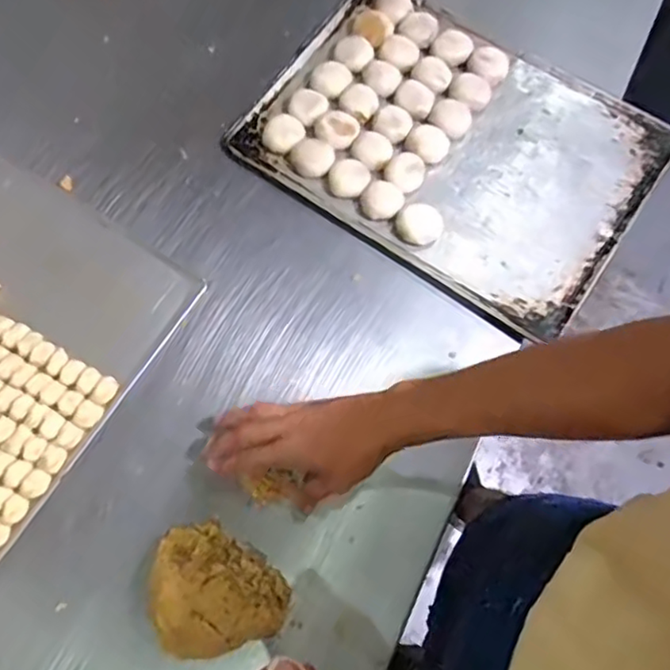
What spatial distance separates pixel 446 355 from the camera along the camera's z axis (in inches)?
28.54

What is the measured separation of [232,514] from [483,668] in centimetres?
41.8

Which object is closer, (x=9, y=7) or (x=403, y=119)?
(x=403, y=119)

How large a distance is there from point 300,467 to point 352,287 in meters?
0.251

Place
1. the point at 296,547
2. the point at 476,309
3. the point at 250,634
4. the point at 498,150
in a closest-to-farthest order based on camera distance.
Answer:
the point at 250,634 < the point at 296,547 < the point at 476,309 < the point at 498,150

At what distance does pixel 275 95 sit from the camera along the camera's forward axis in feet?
2.616

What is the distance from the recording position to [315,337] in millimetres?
743

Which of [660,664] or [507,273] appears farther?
[507,273]

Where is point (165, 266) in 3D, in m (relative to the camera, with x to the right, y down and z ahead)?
(-0.206, -0.083, 0.731)

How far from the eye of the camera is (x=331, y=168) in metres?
0.756

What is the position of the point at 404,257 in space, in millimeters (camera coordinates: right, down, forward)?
(82, -92, 736)

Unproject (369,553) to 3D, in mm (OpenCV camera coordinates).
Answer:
(36, 228, 644)

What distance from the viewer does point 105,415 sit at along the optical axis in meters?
0.666

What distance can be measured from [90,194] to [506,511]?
0.684m

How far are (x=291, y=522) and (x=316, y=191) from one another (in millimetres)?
393

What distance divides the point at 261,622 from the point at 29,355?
1.264ft

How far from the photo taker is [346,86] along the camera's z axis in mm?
794

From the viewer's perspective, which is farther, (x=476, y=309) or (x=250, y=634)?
(x=476, y=309)

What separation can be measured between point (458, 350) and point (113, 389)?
0.395m

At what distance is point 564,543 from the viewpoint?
0.811 m

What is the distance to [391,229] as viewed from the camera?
74.3cm

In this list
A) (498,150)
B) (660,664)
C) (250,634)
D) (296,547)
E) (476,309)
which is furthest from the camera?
(498,150)

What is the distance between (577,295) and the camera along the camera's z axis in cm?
73.4
